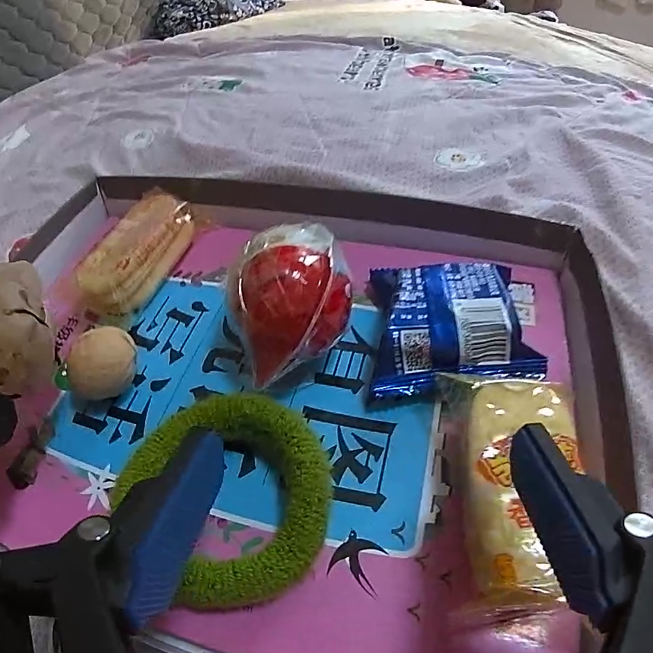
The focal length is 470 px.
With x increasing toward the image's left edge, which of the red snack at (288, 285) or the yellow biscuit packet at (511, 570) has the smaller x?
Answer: the yellow biscuit packet
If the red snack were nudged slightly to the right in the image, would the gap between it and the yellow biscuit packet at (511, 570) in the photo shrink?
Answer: yes
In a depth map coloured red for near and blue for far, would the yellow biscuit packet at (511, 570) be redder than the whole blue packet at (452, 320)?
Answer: yes
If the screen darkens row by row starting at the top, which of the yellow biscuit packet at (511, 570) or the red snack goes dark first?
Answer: the red snack
